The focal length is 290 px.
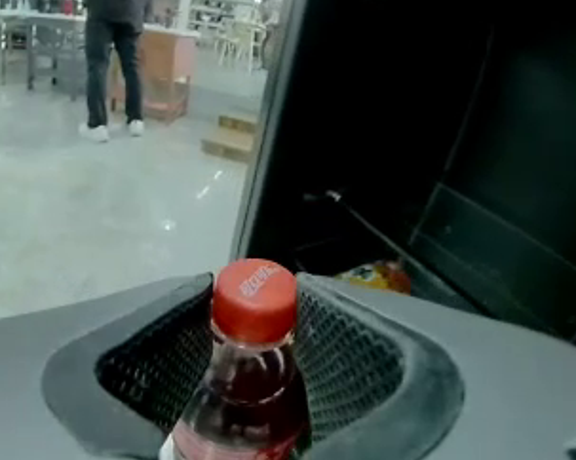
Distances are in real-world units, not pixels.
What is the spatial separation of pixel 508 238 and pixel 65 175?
1753 mm

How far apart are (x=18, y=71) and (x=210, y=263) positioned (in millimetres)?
3519

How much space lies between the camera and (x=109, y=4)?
1.133 meters

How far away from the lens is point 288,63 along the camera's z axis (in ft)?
0.682

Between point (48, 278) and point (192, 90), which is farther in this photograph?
point (192, 90)

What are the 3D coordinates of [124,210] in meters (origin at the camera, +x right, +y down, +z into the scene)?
(-0.760, -0.059, 1.231)

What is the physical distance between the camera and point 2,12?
150.5 centimetres

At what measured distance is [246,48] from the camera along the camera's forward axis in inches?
146.12

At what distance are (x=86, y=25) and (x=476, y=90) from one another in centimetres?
201.9

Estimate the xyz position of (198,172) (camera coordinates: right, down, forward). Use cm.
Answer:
(-55.9, -34.5, 171.2)

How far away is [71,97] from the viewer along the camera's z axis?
6.891 ft

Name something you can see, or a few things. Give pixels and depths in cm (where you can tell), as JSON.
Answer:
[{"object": "person", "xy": [118, 0], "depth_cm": 114.3}, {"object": "soda bottle", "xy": [246, 392]}, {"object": "fridge", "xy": [561, 38]}]

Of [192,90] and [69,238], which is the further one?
[192,90]

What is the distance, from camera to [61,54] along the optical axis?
6.850 ft

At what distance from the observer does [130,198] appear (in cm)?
130.3

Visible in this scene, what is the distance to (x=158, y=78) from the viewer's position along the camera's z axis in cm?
197.6

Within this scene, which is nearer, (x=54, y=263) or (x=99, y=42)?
(x=54, y=263)

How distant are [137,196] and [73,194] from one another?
1.057ft
